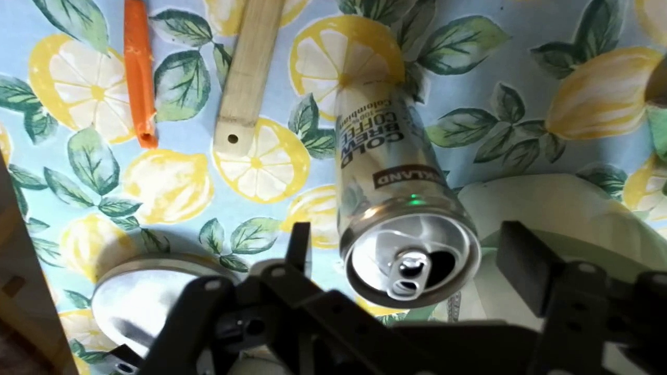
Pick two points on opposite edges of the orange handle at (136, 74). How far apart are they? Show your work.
True size ≈ 1.7 cm
Edges: (125, 75), (151, 73)
Size in the image = √((151 − 125)² + (75 − 73)²) = 26 px
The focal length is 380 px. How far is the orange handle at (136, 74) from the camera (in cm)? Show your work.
Depth = focal length × true size ÷ size in the image = 380 × 1.7 ÷ 26 = 24.8 cm
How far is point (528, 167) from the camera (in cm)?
30.9
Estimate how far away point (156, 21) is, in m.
0.24
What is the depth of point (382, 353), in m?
0.07
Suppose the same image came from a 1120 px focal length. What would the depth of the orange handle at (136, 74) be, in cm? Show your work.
Depth = focal length × true size ÷ size in the image = 1120 × 1.7 ÷ 26 = 73.2 cm
